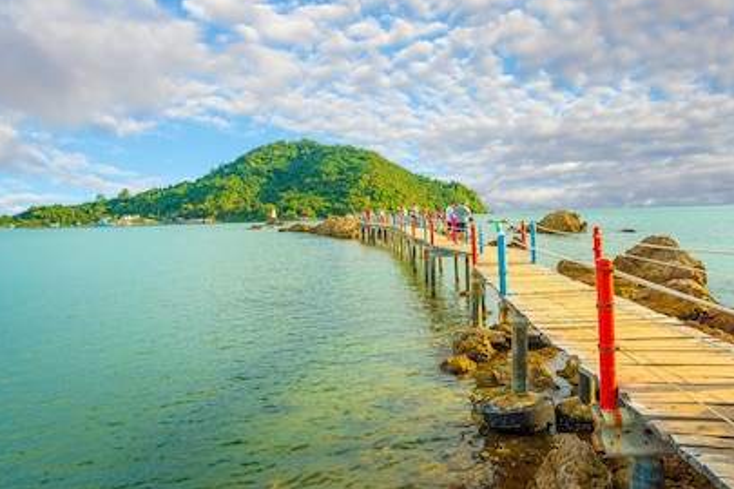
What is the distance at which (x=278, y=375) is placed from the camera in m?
16.3

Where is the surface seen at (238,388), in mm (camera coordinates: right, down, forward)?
(-3299, 3790, 15461)

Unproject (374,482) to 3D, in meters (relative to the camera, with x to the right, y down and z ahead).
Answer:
(0.18, 4.00, 9.65)

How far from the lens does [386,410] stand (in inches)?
507

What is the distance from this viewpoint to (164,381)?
54.9 ft

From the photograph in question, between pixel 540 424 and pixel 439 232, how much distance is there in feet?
97.6

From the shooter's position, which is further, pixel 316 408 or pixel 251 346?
pixel 251 346

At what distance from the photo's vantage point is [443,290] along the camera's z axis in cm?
3089

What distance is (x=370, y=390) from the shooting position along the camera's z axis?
14347 mm

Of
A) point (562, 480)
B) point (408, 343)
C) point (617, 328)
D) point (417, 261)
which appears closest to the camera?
point (562, 480)

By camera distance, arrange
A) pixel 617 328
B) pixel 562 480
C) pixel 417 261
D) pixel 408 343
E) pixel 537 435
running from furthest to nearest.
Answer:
pixel 417 261 > pixel 408 343 > pixel 537 435 > pixel 617 328 > pixel 562 480

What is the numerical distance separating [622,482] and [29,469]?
10.8 metres

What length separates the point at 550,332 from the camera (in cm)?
900

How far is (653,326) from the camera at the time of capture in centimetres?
906

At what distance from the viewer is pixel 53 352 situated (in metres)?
21.5

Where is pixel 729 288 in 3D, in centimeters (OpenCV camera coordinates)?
(2091, 265, 2970)

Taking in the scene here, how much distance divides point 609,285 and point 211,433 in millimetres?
9728

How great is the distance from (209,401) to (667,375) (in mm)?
11393

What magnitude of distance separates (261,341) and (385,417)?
30.4 ft

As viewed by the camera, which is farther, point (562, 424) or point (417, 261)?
point (417, 261)

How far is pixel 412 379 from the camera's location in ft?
49.3

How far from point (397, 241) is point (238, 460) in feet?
134

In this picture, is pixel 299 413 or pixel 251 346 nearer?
pixel 299 413
